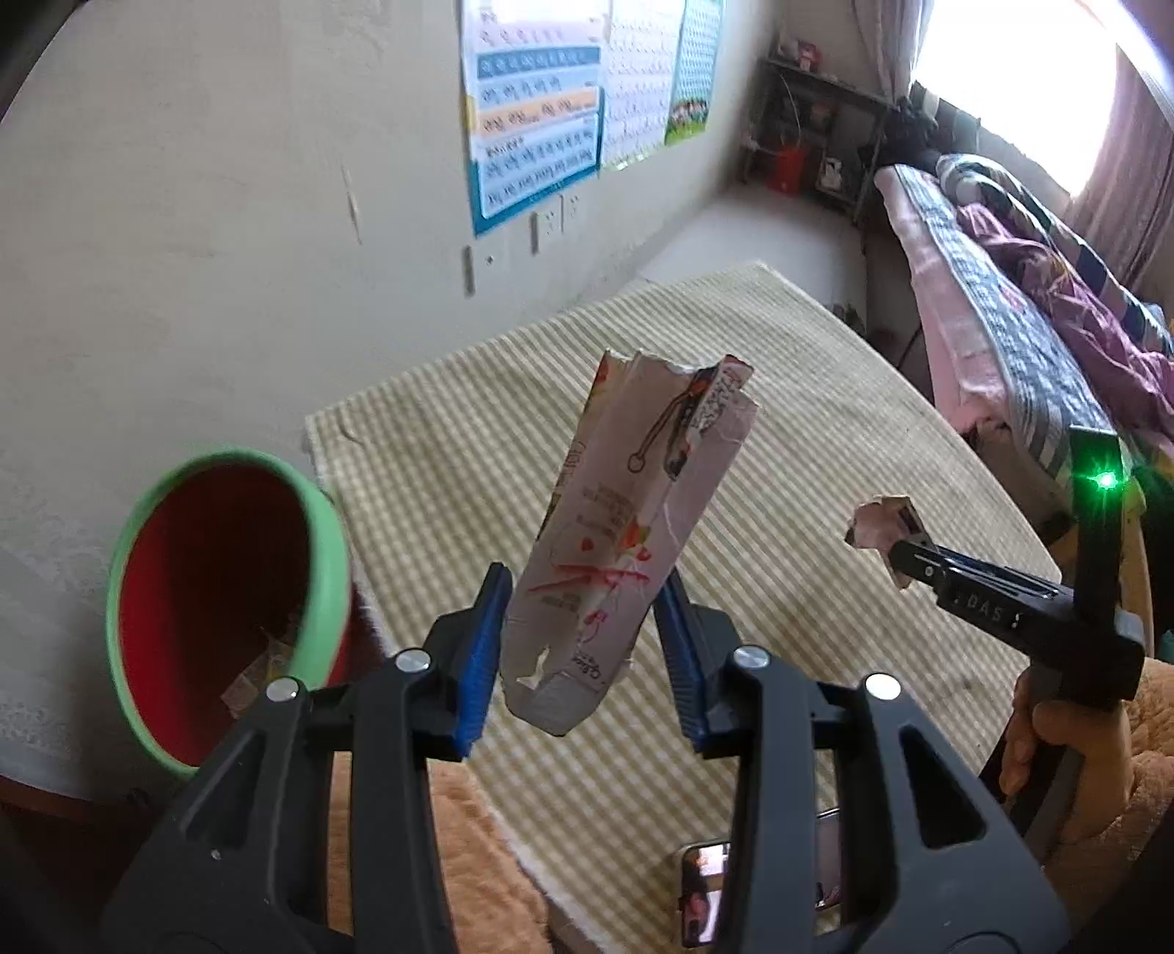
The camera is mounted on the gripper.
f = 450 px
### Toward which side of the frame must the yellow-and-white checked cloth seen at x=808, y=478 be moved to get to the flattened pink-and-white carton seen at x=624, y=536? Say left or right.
left

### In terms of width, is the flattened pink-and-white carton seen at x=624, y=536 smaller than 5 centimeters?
yes

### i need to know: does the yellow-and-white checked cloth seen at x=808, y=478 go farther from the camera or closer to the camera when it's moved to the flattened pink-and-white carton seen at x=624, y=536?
closer

